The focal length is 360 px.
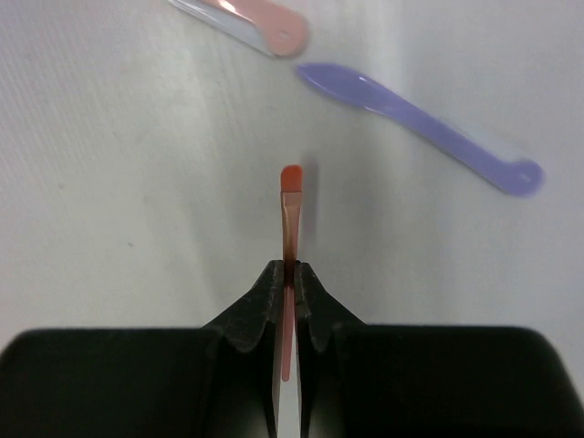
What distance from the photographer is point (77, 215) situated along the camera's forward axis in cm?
15.9

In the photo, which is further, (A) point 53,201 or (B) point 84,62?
(A) point 53,201

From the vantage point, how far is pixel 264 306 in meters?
0.093

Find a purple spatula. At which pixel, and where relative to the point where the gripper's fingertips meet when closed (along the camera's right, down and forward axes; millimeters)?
[420,124], offset (49, -55, -16)

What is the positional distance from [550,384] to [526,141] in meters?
0.130

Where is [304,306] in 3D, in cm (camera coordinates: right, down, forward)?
(0.4, 2.3, 9.3)

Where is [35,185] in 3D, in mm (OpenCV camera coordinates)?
(-110, -14, 154)

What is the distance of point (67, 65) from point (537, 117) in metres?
0.175

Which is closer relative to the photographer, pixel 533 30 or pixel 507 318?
pixel 533 30

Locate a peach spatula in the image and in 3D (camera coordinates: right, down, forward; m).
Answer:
(248, 15), at (-0.014, -0.069, 0.123)

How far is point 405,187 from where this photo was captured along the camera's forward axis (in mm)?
144

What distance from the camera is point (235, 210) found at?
0.502 feet

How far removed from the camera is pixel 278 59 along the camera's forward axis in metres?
0.128

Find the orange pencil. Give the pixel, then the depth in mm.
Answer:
[290, 196], 137 mm

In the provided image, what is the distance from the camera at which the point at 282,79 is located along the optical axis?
0.428ft

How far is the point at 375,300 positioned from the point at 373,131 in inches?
3.09

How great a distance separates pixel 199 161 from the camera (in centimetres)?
14.5

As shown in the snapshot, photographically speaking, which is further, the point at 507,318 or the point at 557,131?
the point at 507,318

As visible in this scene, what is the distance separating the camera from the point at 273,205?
0.494 ft

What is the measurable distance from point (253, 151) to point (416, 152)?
6.3 centimetres
